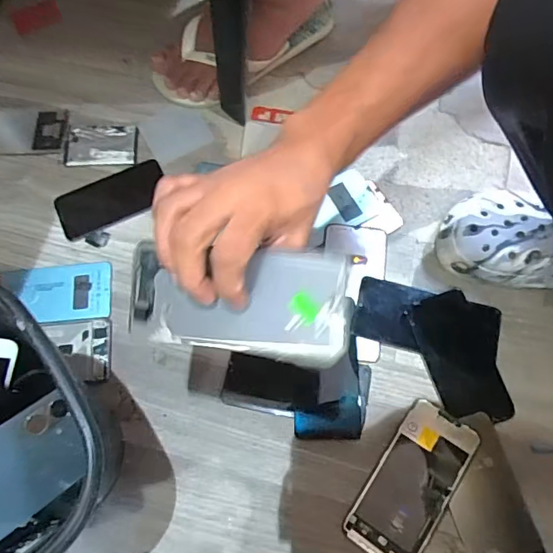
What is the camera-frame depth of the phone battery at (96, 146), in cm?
64.0
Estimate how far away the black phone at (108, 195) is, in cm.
61.5
